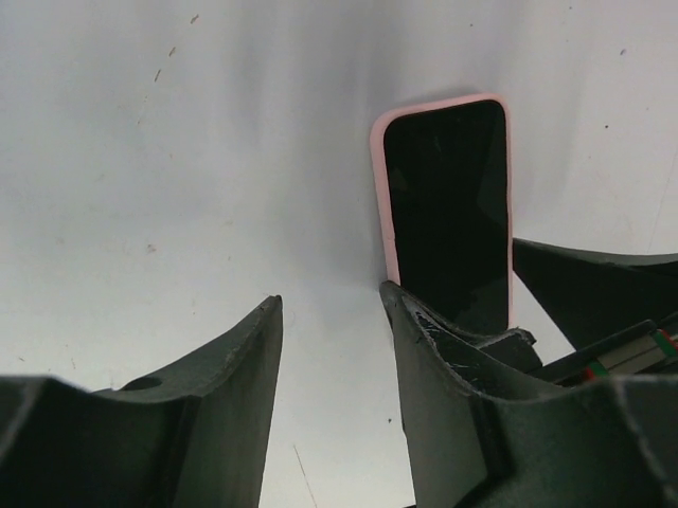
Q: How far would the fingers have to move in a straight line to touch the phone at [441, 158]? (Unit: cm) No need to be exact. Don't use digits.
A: eleven centimetres
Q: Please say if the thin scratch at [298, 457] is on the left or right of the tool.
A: left
